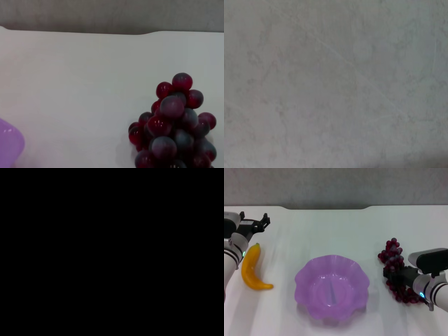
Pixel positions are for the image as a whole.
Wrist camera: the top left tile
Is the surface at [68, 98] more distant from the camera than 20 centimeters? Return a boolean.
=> True
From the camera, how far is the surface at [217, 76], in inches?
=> Approximately 13.4 inches.
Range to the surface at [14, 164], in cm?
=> 23.3 centimeters or so.
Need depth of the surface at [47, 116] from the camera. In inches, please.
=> About 11.5 inches.
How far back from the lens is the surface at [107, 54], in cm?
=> 42.0 centimeters, roughly.
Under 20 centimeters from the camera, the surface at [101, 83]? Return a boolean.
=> False
